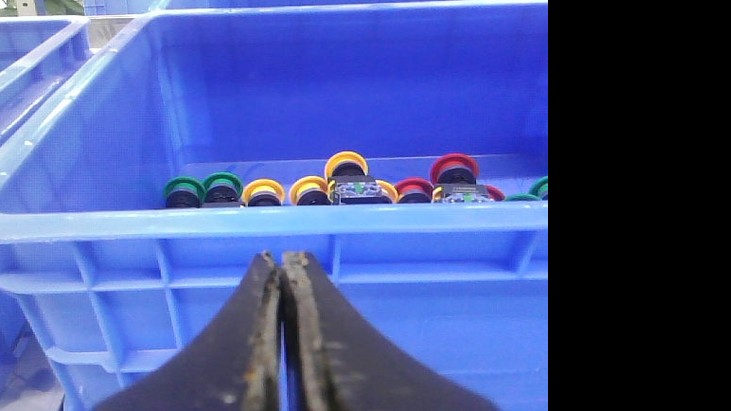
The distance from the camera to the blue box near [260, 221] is 17.0 centimetres.
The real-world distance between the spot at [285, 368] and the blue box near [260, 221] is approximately 6.2 centimetres.
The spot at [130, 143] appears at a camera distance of 34.8 centimetres.
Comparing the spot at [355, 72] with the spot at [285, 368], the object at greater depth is the spot at [355, 72].
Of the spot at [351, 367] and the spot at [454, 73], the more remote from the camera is the spot at [454, 73].
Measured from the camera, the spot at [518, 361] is 22.4 centimetres away.
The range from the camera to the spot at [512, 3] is 41.4 centimetres.
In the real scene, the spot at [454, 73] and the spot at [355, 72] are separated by 9.8 centimetres, point to point.
